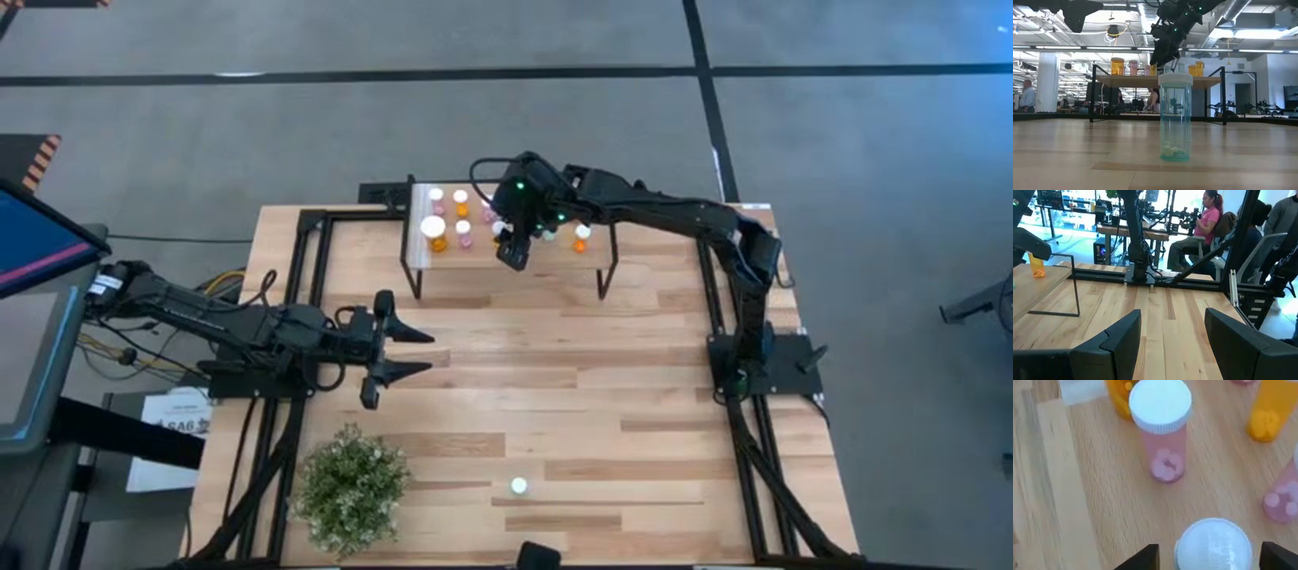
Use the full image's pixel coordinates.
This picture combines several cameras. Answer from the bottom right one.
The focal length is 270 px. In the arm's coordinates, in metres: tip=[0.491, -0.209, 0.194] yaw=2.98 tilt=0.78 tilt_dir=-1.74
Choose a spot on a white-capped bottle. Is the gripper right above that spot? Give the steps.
White-capped bottle: at (1213, 556)
Where the gripper would land: (1211, 554)
Error right in the picture ≈ -0.001 m
Error up in the picture ≈ -0.005 m
Picture right, in the arm's axes = (cos(yaw), sin(yaw)) = (cos(2.98), sin(2.98)) = (-0.987, 0.161)
Picture up, in the arm's axes = (-sin(yaw), cos(yaw)) = (-0.161, -0.987)
Move = error right · picture right + error up · picture up = -0.001 · (-0.987, 0.161) + (-0.005) · (-0.161, -0.987) = (0.002, 0.005) m
Goal = tip + move = (0.491, -0.209) + (0.002, 0.005) = (0.493, -0.204) m
Length of the move = √(0.002² + 0.005²) = 0.005 m
Lined up (within 0.02 m)? 0.005 < 0.02, so yes
